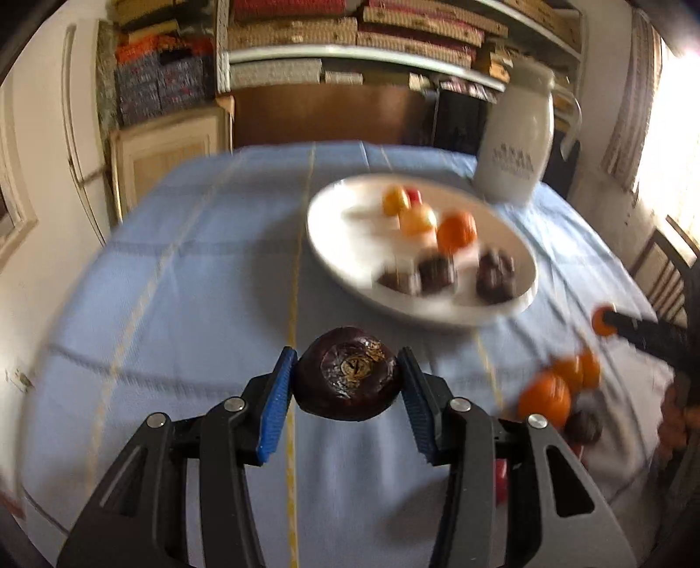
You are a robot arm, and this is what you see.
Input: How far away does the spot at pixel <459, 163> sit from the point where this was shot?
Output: 57.0 centimetres
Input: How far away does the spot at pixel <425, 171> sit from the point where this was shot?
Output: 49.5 centimetres
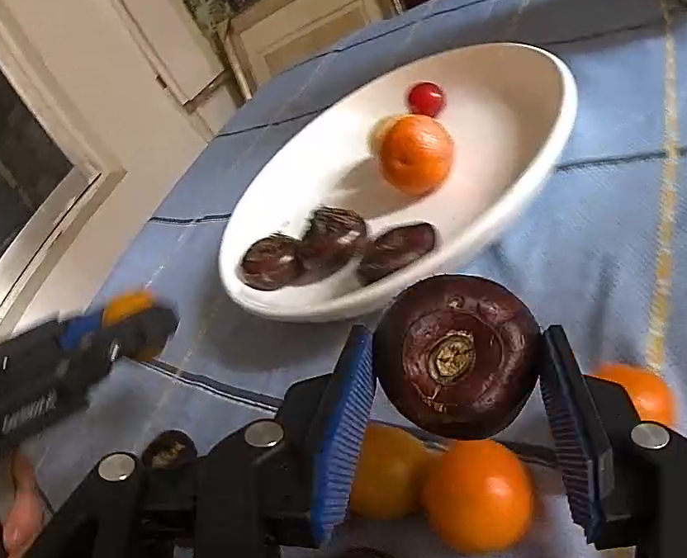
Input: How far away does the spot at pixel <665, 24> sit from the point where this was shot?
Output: 28.6 centimetres
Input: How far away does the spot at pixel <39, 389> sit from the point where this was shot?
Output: 17.1 centimetres
